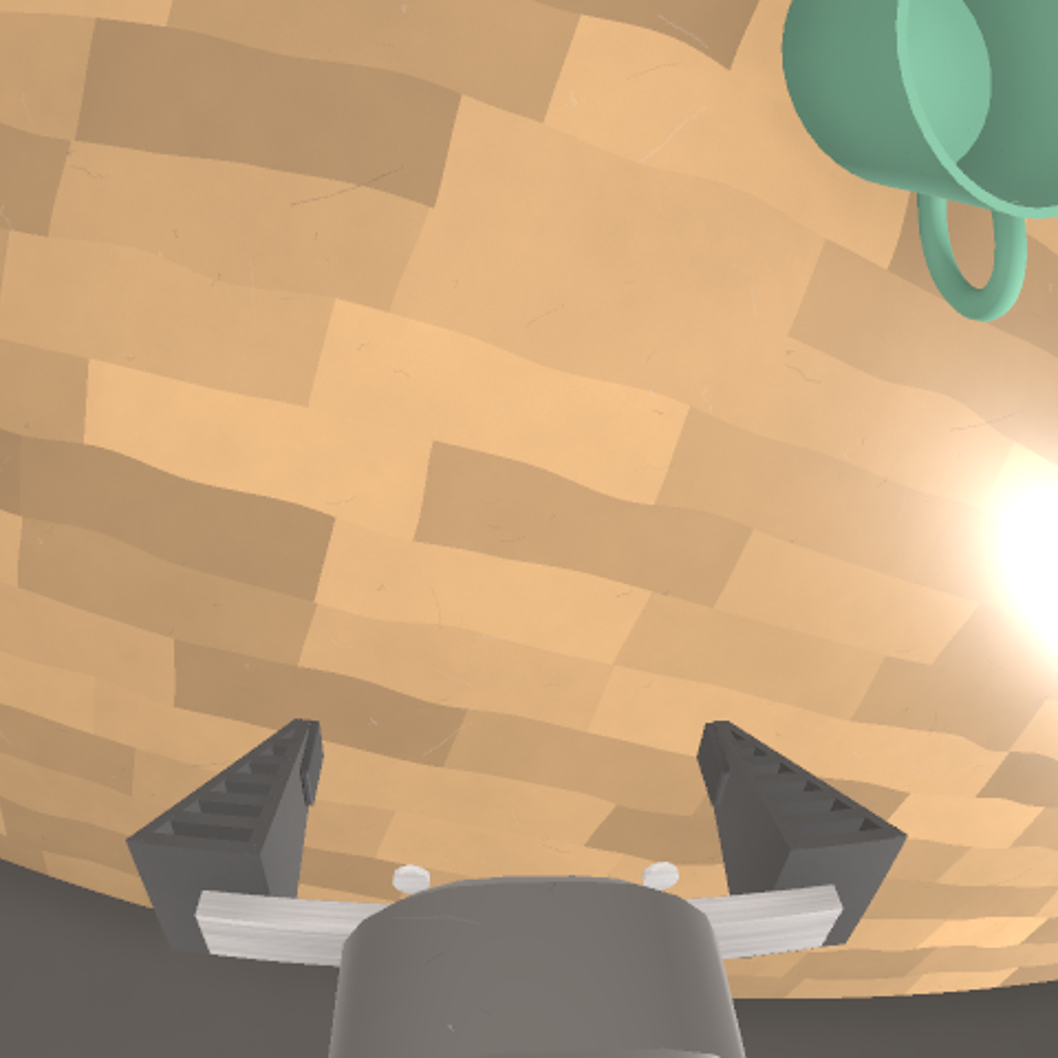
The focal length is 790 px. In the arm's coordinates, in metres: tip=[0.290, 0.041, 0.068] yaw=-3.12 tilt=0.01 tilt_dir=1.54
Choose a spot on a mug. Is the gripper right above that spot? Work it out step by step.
Mug: at (984, 98)
Spot straight below the gripper: (493, 456)
Gap right in the image: about 0.167 m
Gap up in the image: about 0.144 m
Image right, in the arm's axes = (cos(yaw), sin(yaw)) = (cos(-3.12), sin(-3.12)) = (-1.000, -0.022)
Image up, in the arm's axes = (-sin(yaw), cos(yaw)) = (0.022, -1.000)
Move = gap right * image right + gap up * image up = 0.167 * (-1.000, -0.022) + 0.144 * (0.022, -1.000) = (-0.164, -0.148) m
Target = tip + move = (0.290, 0.041) + (-0.164, -0.148) = (0.126, -0.107) m
Distance to move = sqrt((-0.164)^2 + (-0.148)^2) = 0.221 m
Lined up (within 0.02 m)? 0.221 >= 0.02, so no
